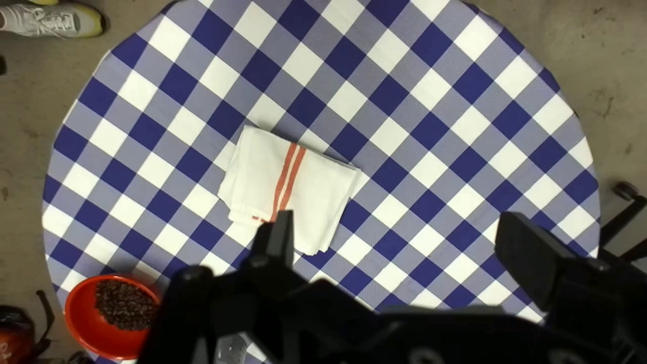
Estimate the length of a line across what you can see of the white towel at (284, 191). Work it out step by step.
Actual size ~ 19.1 cm
Edge pixels: (227, 168), (341, 215)
Size in the image = sqrt((341 - 227)**2 + (215 - 168)**2) = 123 px
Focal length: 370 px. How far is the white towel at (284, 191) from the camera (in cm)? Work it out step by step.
Depth = focal length * actual size / size in the image = 370 * 19.1 / 123 = 57.5 cm
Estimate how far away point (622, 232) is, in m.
1.468
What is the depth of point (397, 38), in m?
0.508
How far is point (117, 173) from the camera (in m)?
0.576
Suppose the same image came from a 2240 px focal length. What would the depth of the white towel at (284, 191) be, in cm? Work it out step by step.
Depth = focal length * actual size / size in the image = 2240 * 19.1 / 123 = 347.8 cm
